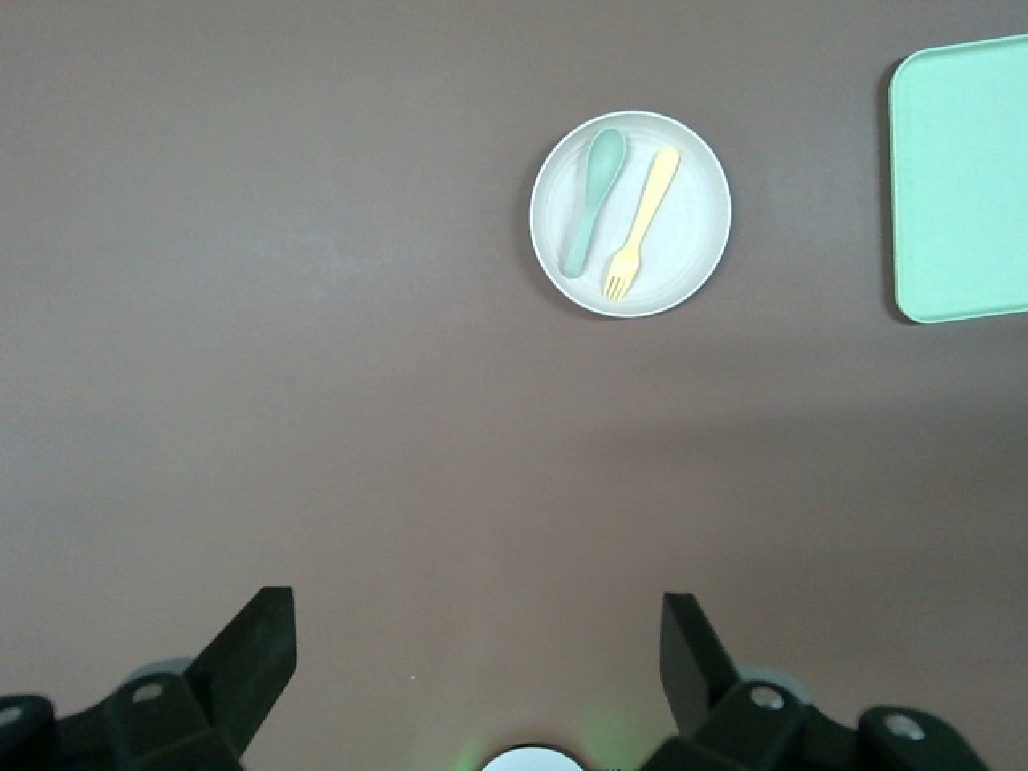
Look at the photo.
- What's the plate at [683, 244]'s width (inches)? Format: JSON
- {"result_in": 8}
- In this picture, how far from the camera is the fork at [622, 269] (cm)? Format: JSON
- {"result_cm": 64}
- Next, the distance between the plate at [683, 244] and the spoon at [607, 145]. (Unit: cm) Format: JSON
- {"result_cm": 13}
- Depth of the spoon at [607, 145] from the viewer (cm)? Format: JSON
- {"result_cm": 61}
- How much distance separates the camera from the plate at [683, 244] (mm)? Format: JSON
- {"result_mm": 639}
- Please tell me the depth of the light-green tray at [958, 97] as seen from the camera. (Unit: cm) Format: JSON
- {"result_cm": 61}
